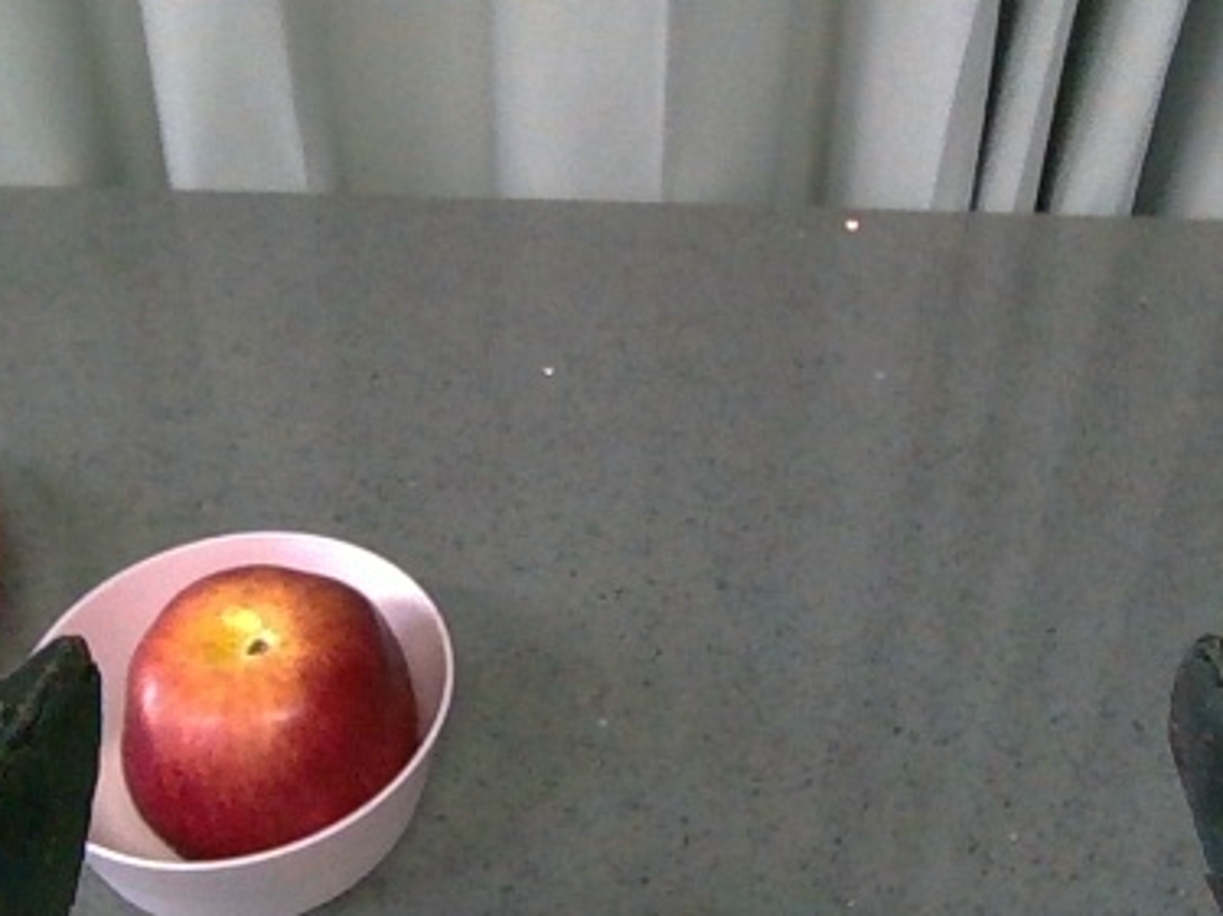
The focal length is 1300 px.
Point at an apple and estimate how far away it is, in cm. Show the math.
Pixel: (272, 718)
Edge pixels: (122, 741), (407, 670)
Size in the image = sqrt((407 - 122)^2 + (741 - 670)^2) = 294 px
Real size: about 7.9 cm
Depth = focal length * real size / size in the image = 1300 * 7.9 / 294 = 34.9 cm
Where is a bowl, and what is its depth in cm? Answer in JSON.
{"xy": [272, 888], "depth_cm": 34.0}
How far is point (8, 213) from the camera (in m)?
0.752
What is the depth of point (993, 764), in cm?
39.6
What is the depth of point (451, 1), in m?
0.704
